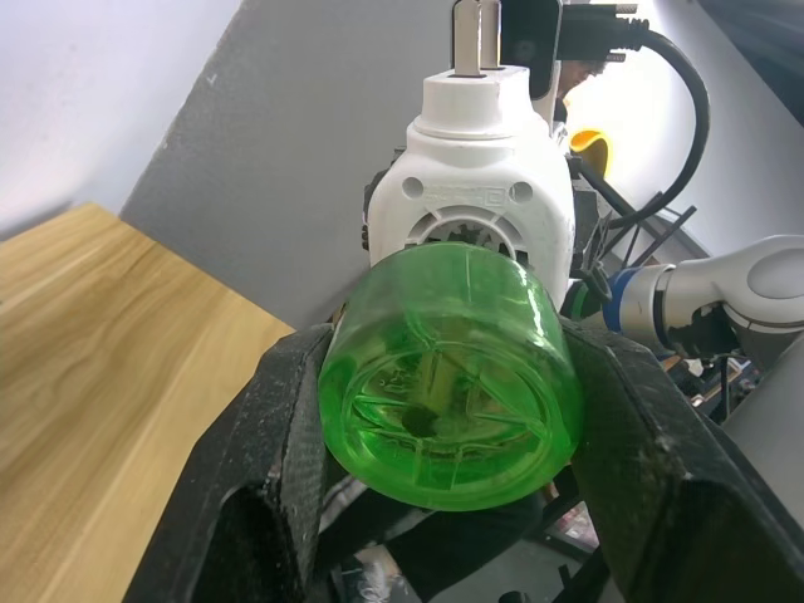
Q: Estimate the distance between the camera and the translucent green plastic bottle.
[1] 237 mm [2] 142 mm [3] 85 mm [4] 396 mm
A: 3
Q: Measure the width of the translucent green plastic bottle from the image.
[1] 41 mm [2] 28 mm
A: 1
